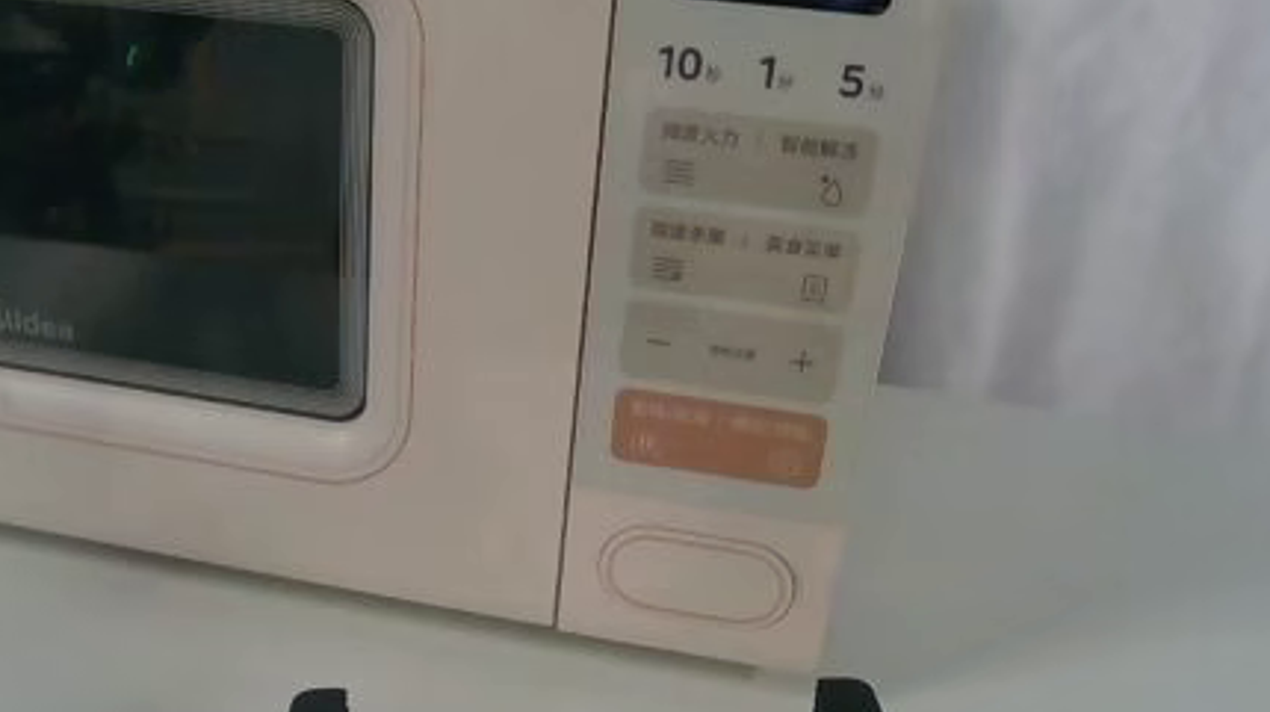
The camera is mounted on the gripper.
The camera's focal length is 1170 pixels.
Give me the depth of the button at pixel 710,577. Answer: It's about 34.5 cm away.
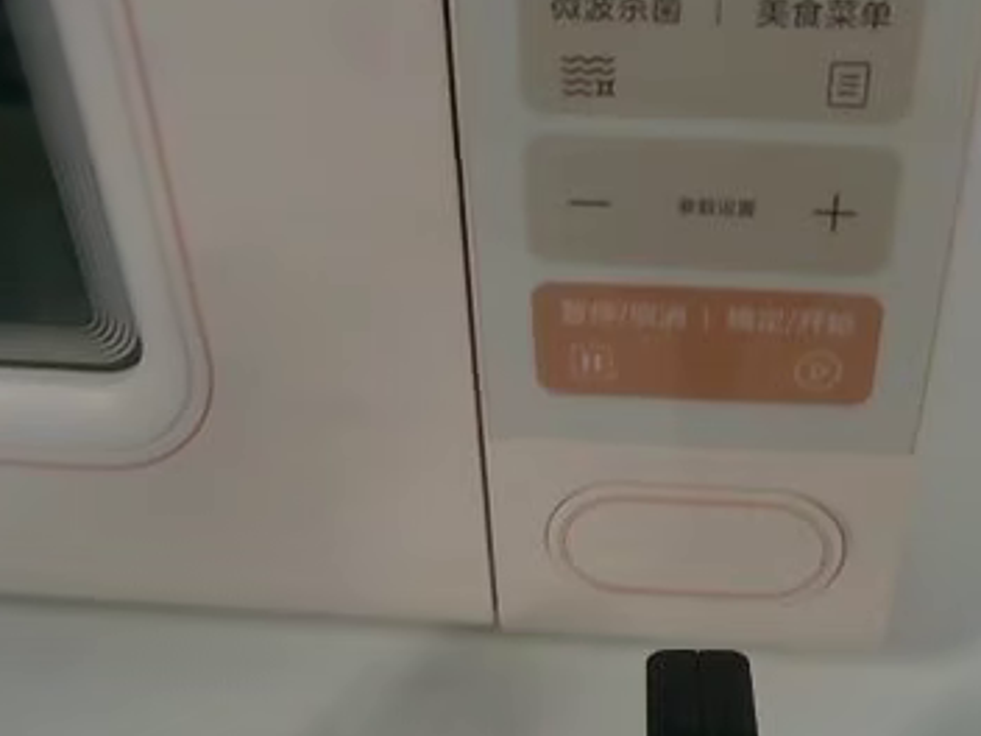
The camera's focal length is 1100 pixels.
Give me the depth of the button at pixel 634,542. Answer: It's about 21.5 cm away.
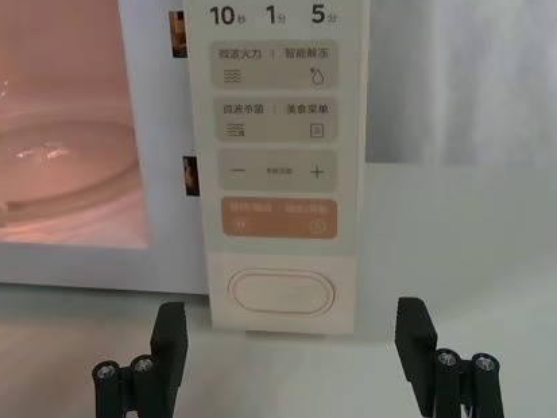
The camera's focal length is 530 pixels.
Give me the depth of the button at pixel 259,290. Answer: It's about 29.1 cm away.
